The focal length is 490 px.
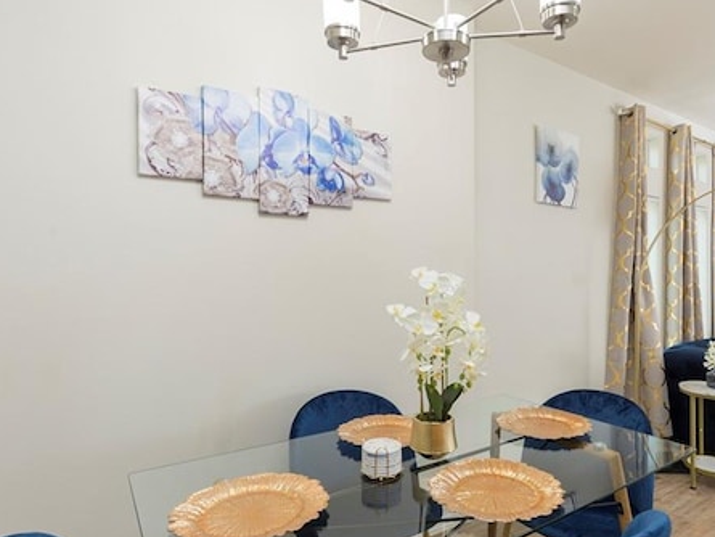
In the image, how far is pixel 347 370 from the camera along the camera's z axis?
225 cm

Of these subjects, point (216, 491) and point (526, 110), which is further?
point (526, 110)

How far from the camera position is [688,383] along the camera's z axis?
310 cm

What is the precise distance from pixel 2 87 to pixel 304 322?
4.08ft

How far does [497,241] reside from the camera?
9.58ft

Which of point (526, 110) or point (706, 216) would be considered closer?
point (526, 110)

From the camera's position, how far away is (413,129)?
244 cm

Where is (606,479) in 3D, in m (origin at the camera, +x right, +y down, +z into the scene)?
(0.75, 0.64, 1.40)

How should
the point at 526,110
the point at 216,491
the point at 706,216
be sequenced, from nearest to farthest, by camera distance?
the point at 216,491, the point at 526,110, the point at 706,216

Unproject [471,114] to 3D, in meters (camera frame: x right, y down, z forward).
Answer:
(0.63, -0.84, 2.66)

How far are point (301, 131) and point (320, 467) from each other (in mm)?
1317

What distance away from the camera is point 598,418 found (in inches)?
77.3

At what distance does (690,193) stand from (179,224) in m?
4.04

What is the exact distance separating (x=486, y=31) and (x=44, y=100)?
7.48 feet

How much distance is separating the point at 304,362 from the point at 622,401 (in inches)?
53.5

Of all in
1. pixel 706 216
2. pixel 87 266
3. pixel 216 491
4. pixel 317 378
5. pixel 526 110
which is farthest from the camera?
pixel 706 216

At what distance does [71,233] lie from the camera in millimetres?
1729

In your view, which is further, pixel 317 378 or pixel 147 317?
pixel 317 378

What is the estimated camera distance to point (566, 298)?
10.7 feet

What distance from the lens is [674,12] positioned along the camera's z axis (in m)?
2.54

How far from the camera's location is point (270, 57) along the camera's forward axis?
6.83ft

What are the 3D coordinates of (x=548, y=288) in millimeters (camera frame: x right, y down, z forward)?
(1283, 134, 3168)

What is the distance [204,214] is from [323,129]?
24.5 inches
